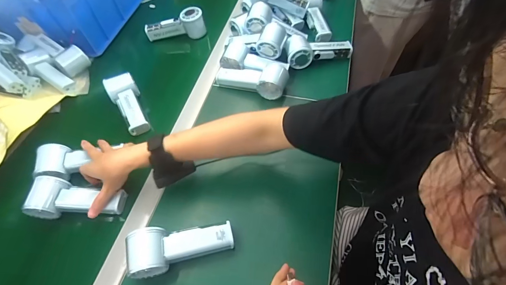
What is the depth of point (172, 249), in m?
0.399
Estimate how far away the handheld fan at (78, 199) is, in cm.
48.2
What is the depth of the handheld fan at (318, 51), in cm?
64.6
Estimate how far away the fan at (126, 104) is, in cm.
59.1
